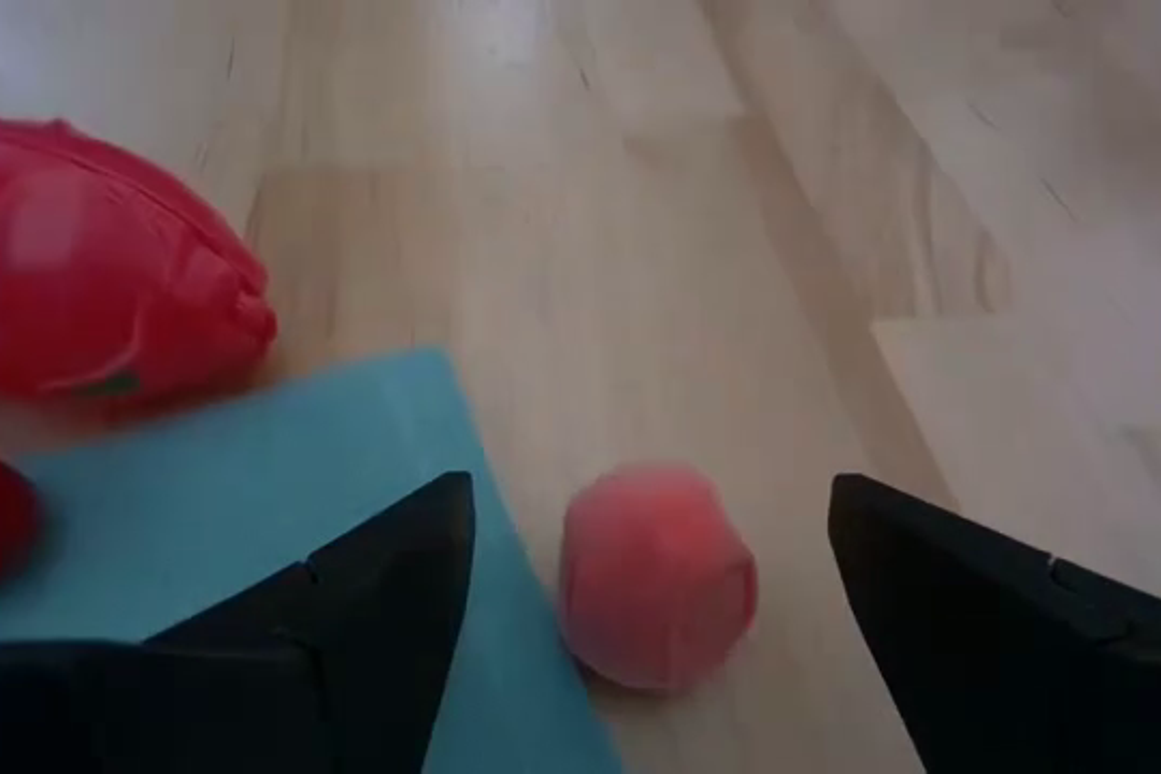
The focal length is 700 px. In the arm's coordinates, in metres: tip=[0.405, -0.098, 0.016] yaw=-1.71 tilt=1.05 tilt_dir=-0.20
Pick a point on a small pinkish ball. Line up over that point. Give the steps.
Small pinkish ball: at (656, 579)
Where the gripper would land: (656, 516)
Error right in the image ≈ -0.001 m
Error up in the image ≈ -0.012 m
Image right, in the arm's axes = (cos(yaw), sin(yaw)) = (cos(-1.71), sin(-1.71)) = (-0.139, -0.990)
Image up, in the arm's axes = (-sin(yaw), cos(yaw)) = (0.990, -0.139)
Move = error right × image right + error up × image up = -0.001 × (-0.139, -0.990) + (-0.012) × (0.990, -0.139) = (-0.012, 0.003) m
Target = tip + move = (0.405, -0.098) + (-0.012, 0.003) = (0.393, -0.095) m
Distance to move = √((-0.012)² + 0.003²) = 0.012 m
Lined up before moving (within 0.02 m)? 0.012 < 0.02, so yes
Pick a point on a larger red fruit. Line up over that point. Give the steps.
Larger red fruit: at (59, 291)
Where the gripper would land: (656, 516)
Error right in the image ≈ -0.092 m
Error up in the image ≈ 0.022 m
Image right, in the arm's axes = (cos(yaw), sin(yaw)) = (cos(-1.71), sin(-1.71)) = (-0.139, -0.990)
Image up, in the arm's axes = (-sin(yaw), cos(yaw)) = (0.990, -0.139)
Move = error right × image right + error up × image up = -0.092 × (-0.139, -0.990) + 0.022 × (0.990, -0.139) = (0.035, 0.088) m
Target = tip + move = (0.405, -0.098) + (0.035, 0.088) = (0.440, -0.010) m
Distance to move = √(0.035² + 0.088²) = 0.095 m
Lined up before moving (within 0.02 m)? 0.095 ≥ 0.02, so no
